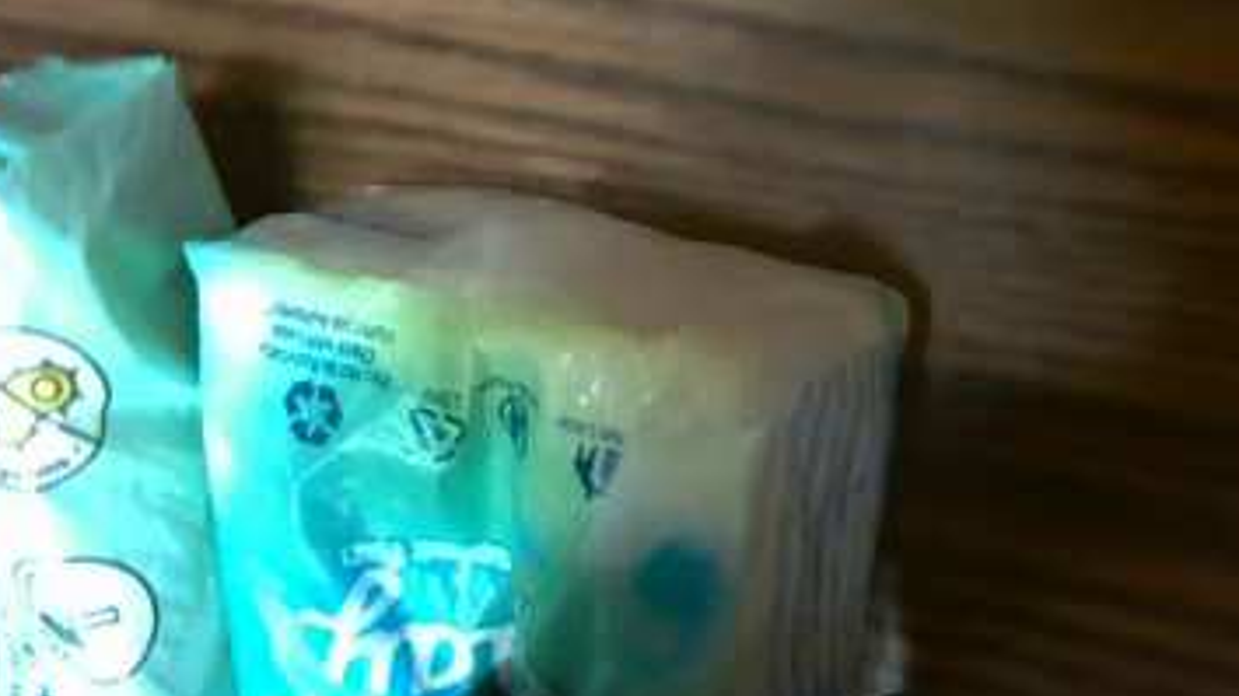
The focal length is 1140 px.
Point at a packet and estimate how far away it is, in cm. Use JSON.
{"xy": [551, 403], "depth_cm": 7.6}
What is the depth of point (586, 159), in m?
0.097
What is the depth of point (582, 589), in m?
0.078
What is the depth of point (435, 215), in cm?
9.5
